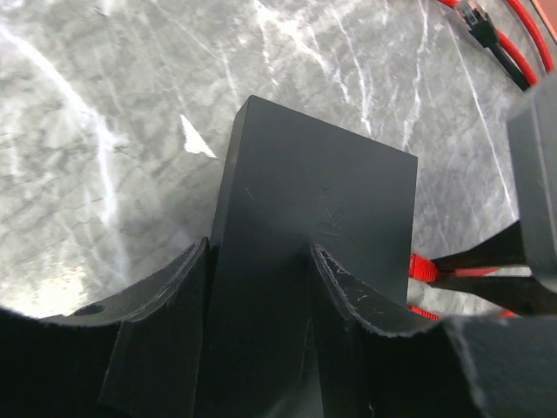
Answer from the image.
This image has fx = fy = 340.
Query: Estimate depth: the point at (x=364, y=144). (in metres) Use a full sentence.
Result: The point at (x=364, y=144) is at a depth of 0.167 m.
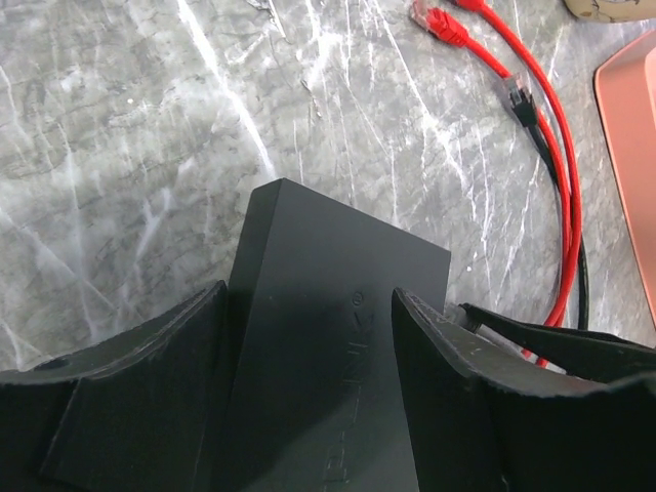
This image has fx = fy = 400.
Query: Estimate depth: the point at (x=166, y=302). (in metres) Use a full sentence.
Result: The point at (x=166, y=302) is at a depth of 0.144 m.
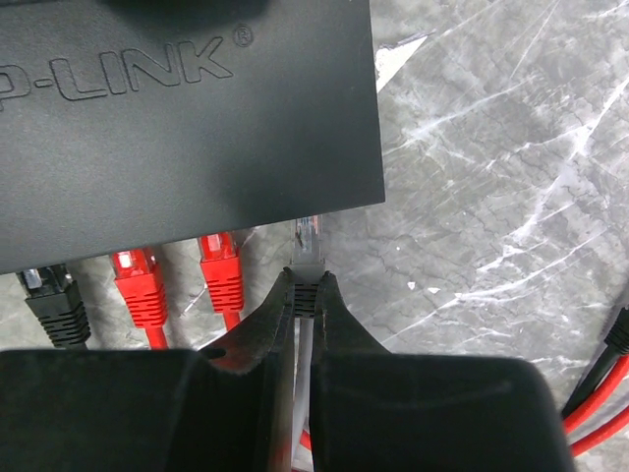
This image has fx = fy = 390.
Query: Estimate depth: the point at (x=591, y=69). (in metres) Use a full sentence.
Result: The point at (x=591, y=69) is at a depth of 0.150 m.
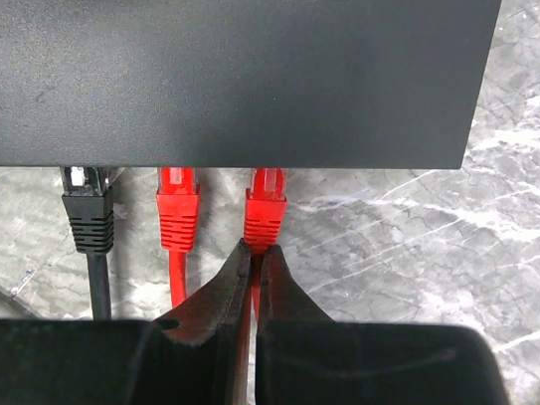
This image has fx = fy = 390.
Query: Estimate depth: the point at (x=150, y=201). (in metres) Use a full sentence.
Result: The point at (x=150, y=201) is at a depth of 0.141 m.
